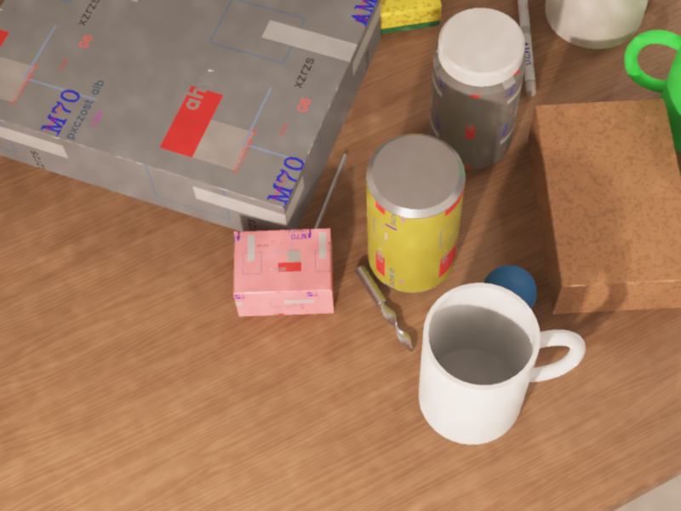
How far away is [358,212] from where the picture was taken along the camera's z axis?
0.893 meters

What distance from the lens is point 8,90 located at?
2.896 feet

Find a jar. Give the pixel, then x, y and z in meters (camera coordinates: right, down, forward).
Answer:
(477, 85), at (0.096, -0.119, 0.806)

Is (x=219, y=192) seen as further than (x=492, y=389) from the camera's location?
Yes

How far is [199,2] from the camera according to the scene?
0.917 meters

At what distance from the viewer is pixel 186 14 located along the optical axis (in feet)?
2.989

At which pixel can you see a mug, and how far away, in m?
(658, 85), 0.906 m

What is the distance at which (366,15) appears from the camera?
2.969 ft

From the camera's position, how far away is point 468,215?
889mm

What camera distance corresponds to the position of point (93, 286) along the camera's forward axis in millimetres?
871

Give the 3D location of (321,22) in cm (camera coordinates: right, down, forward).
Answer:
(-1.5, -18.3, 90.3)

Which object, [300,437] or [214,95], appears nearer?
[300,437]

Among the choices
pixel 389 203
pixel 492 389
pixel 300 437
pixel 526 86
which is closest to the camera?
pixel 492 389

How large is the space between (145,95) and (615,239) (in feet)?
1.202

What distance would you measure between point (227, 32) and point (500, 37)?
0.222 metres

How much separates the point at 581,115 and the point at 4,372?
18.51 inches

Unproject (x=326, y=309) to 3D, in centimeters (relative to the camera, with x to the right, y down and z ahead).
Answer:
(-1.0, 4.0, 84.8)

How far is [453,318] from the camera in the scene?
779mm

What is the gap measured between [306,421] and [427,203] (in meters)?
0.183
